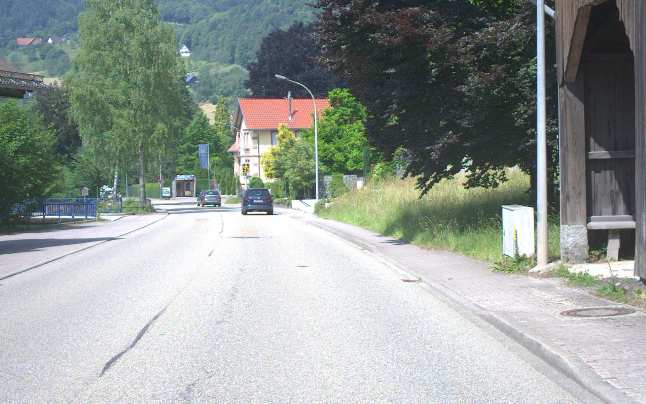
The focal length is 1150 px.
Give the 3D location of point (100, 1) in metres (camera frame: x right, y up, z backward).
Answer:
(-14.56, 12.88, -76.13)

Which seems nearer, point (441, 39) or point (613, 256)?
point (613, 256)

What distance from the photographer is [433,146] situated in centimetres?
2443

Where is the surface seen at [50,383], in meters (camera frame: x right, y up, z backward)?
(-2.06, -1.40, -8.80)

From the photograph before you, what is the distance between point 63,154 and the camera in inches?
2118

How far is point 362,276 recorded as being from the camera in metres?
18.9

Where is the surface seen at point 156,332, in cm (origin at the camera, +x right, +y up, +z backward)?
(-166, -135, -1160)

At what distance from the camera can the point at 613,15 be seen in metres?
17.4

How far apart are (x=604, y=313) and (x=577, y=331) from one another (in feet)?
3.77

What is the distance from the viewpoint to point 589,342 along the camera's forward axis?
10.3 m

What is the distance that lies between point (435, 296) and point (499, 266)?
3687 millimetres

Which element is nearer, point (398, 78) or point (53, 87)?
point (398, 78)

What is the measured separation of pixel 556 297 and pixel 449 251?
375 inches

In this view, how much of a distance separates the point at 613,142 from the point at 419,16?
6.36 m

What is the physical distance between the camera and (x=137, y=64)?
249 ft

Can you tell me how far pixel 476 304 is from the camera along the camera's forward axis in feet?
47.4

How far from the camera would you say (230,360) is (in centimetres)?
991

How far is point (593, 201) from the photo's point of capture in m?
17.2

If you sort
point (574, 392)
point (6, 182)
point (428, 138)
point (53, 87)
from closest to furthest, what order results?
point (574, 392) → point (428, 138) → point (53, 87) → point (6, 182)

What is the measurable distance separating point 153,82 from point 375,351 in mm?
66259

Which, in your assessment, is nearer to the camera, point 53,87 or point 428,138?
point 428,138

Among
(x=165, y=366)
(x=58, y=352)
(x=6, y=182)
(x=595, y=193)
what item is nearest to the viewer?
(x=165, y=366)

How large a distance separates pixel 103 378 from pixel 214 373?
0.88 meters
